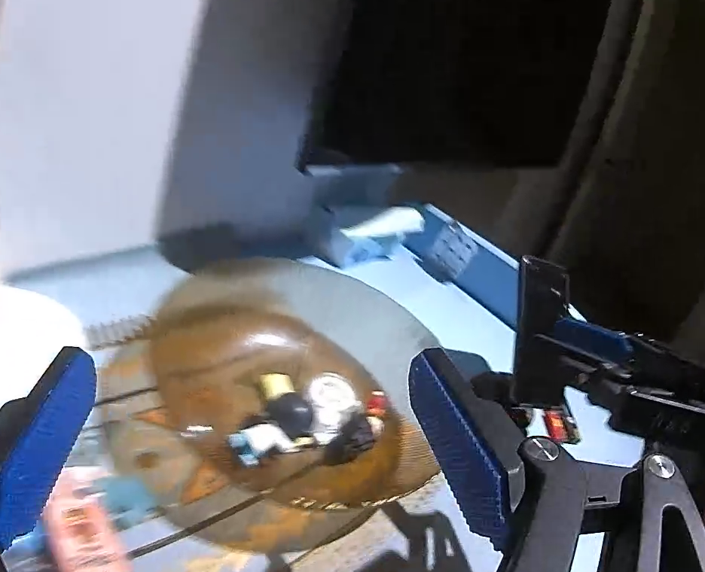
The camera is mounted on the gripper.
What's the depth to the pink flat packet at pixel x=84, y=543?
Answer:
Measured from the camera, the pink flat packet at pixel x=84, y=543 is 21.4 centimetres away.
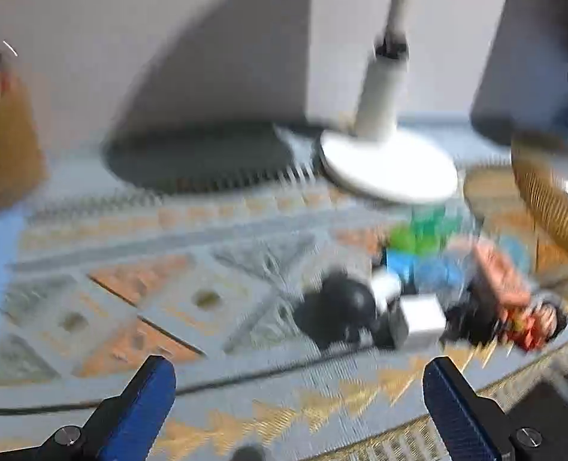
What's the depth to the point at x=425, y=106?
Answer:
Measured from the camera, the point at x=425, y=106 is 47.6 centimetres away.
